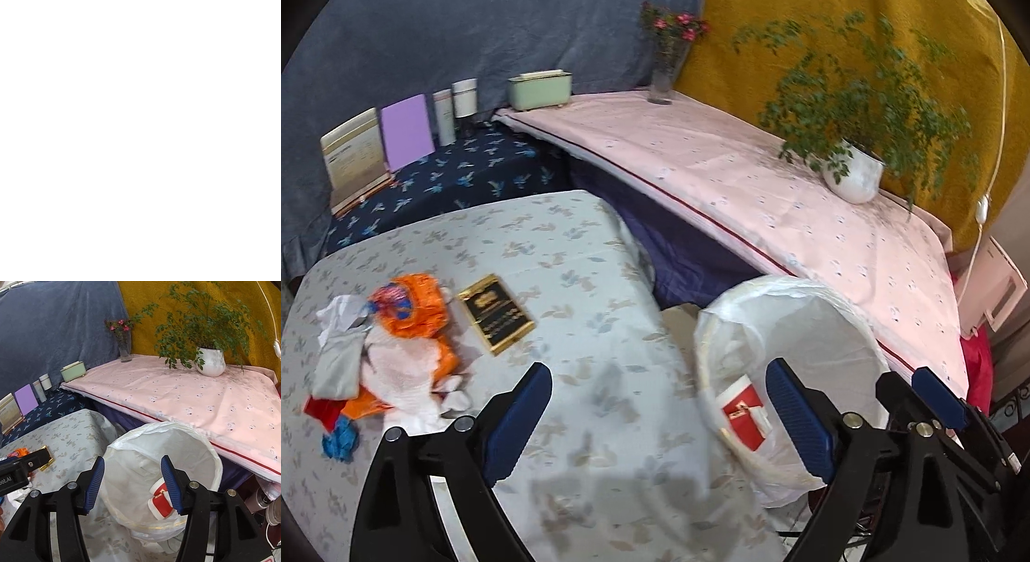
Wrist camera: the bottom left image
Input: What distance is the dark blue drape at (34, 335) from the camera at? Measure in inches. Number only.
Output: 24.5
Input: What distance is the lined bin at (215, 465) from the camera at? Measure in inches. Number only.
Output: 8.5
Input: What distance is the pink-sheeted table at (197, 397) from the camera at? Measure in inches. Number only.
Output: 16.2
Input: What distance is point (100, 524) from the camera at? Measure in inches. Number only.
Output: 6.8
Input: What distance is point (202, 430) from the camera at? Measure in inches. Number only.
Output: 11.2
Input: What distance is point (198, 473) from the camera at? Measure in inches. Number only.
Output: 12.3
